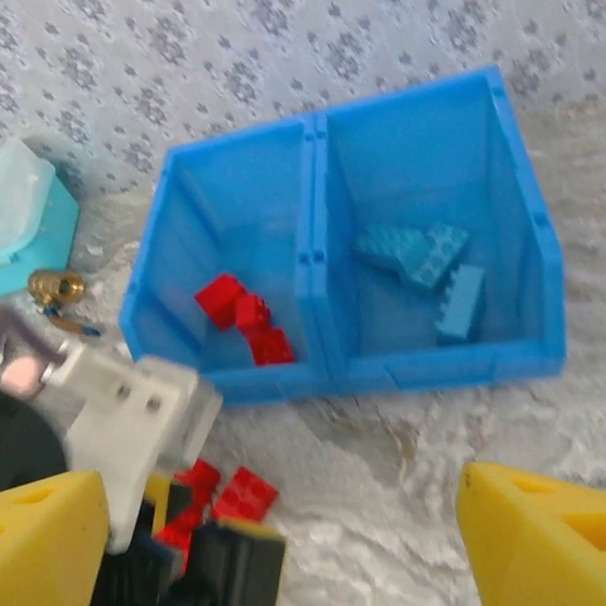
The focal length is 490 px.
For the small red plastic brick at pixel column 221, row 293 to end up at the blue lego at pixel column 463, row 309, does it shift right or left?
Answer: right
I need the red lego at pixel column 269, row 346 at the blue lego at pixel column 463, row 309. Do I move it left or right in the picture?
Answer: right
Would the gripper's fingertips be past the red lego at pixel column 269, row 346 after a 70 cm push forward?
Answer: Yes.
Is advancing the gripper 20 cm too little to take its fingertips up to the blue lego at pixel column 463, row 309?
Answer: Yes.
